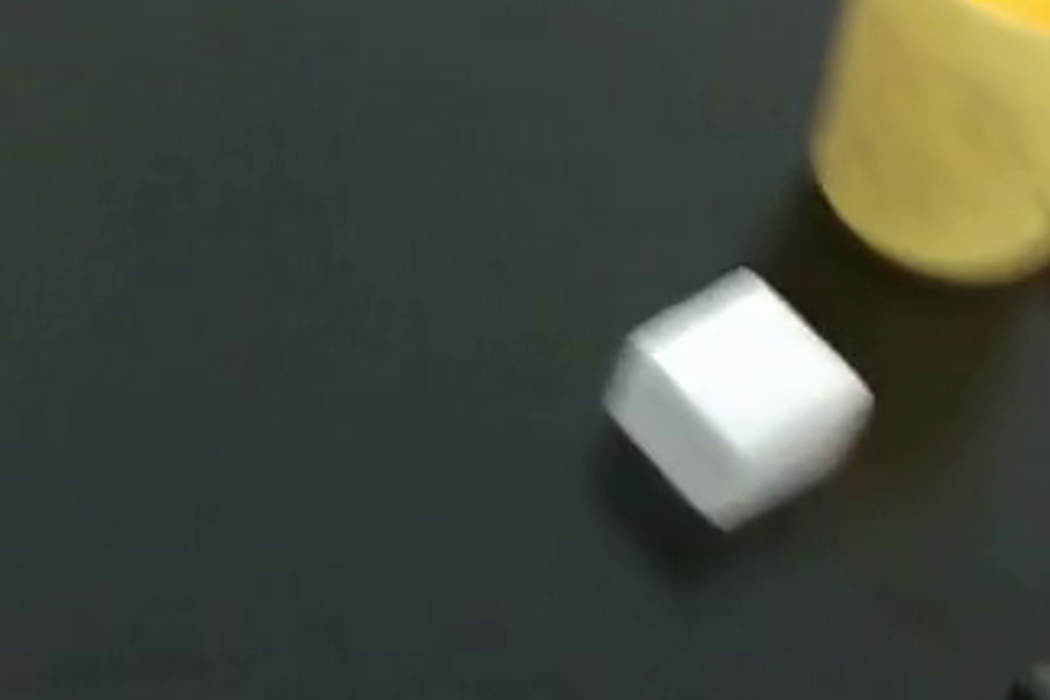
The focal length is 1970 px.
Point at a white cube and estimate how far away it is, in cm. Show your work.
Location: (730, 387)
Edges: (663, 470), (810, 324)
Apparent size = sqrt((810 - 663)**2 + (470 - 324)**2) = 207 px
True size ~ 4.3 cm
Depth = focal length * true size / apparent size = 1970 * 4.3 / 207 = 40.9 cm
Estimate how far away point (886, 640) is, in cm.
39.3
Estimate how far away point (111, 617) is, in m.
0.377
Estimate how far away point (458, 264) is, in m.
0.447
